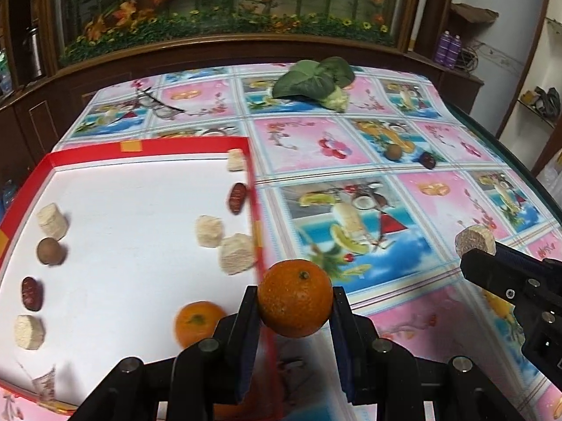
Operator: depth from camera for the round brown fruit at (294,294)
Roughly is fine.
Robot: Roughly 10 cm from the viewpoint.
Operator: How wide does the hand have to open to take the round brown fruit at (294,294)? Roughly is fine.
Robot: Best guess: 3 cm.
